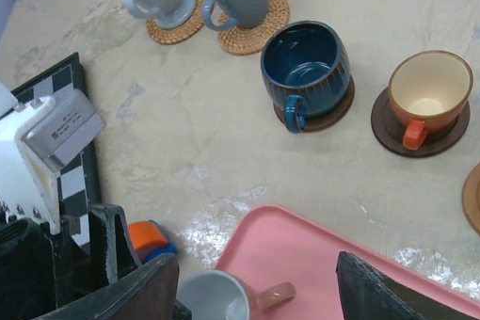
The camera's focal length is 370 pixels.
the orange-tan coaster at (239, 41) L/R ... Left.
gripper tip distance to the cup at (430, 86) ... 24.8 cm.
